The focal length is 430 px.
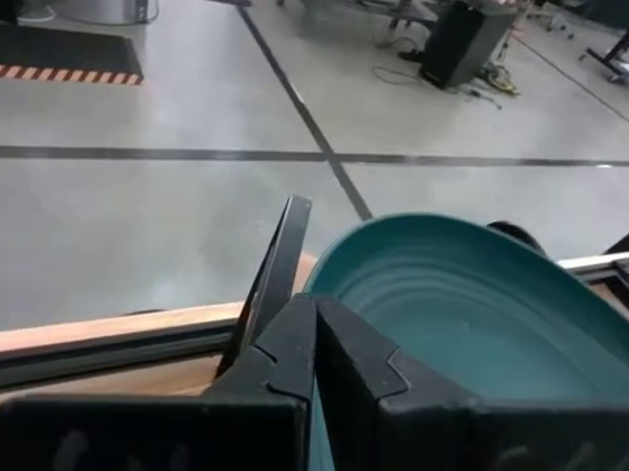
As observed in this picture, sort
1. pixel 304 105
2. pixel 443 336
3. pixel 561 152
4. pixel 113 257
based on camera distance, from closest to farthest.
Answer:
pixel 443 336
pixel 113 257
pixel 304 105
pixel 561 152

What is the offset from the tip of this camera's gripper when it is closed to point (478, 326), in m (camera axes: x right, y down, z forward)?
(0.075, 0.022, 0.092)

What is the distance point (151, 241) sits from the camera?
1.419 meters

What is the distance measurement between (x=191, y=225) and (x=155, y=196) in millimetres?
192

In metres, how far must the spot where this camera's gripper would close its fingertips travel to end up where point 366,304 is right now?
0.069

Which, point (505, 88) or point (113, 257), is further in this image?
point (505, 88)

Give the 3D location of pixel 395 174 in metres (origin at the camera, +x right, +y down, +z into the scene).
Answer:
(0.416, -0.320, 2.279)

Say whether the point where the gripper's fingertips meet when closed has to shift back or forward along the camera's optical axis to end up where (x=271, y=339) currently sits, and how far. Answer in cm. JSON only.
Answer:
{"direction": "back", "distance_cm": 3.4}

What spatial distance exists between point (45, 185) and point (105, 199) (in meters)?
0.210

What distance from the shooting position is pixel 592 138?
3587mm

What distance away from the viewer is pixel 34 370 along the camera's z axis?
258 millimetres

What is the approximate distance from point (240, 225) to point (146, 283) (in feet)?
1.477

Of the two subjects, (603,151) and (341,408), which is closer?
(341,408)

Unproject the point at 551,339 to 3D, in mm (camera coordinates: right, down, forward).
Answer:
(110, 49, 207)

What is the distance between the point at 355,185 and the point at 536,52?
12.698 ft

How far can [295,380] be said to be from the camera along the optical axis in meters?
0.062

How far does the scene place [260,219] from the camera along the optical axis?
5.536 feet

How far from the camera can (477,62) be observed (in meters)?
3.346

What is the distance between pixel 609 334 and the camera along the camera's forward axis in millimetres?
207

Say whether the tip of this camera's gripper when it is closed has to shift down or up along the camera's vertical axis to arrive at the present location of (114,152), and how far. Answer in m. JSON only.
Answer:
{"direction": "up", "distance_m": 0.359}

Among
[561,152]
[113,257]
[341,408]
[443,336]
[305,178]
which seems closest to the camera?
[341,408]

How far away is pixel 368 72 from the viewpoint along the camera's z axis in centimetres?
311.2

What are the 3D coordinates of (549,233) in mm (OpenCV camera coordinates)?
(1242, -10, 2356)

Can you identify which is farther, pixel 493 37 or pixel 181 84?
pixel 493 37

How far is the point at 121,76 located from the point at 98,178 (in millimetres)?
792

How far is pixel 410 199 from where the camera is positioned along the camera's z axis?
2.158 meters

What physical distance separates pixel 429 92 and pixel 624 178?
1518mm
